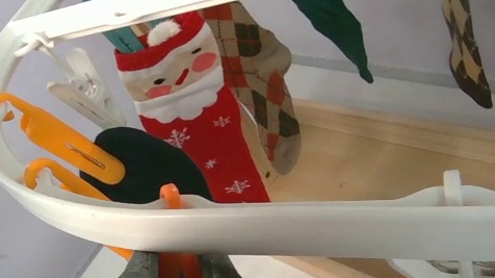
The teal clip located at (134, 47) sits 8 inches from the gripper's fingertips.
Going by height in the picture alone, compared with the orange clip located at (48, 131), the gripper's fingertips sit lower.
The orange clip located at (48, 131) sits 4 inches from the gripper's fingertips.
